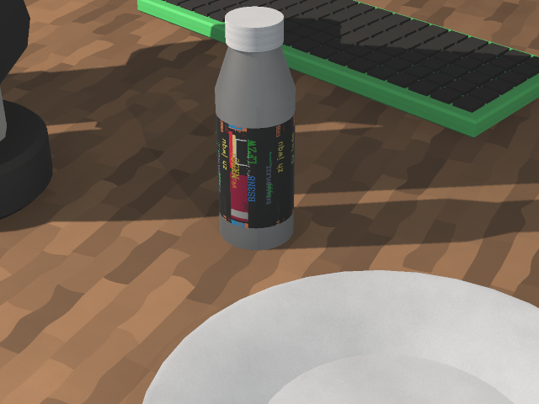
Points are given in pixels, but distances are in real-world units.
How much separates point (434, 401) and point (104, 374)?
0.504ft

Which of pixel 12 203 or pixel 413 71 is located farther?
pixel 413 71

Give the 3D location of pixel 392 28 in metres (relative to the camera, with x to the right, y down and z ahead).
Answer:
(0.102, -0.144, 0.764)

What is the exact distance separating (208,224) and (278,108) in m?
0.10

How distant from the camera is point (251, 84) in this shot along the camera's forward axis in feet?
1.54

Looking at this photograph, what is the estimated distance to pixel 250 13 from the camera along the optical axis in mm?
473

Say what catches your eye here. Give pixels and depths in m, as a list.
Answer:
- bottle [255, 131]: 0.480 m

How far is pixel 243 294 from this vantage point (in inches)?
19.15

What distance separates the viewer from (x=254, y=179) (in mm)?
495

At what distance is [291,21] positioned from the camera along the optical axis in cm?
77.5

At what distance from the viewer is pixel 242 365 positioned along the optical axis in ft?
1.39

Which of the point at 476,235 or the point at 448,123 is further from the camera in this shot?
the point at 448,123

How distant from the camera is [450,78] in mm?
675

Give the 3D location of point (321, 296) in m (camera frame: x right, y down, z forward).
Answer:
(0.026, 0.047, 0.458)

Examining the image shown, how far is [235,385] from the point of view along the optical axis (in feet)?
1.36

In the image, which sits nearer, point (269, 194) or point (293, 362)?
point (293, 362)

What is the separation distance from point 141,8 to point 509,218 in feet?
1.40

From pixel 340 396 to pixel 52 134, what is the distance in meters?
0.32
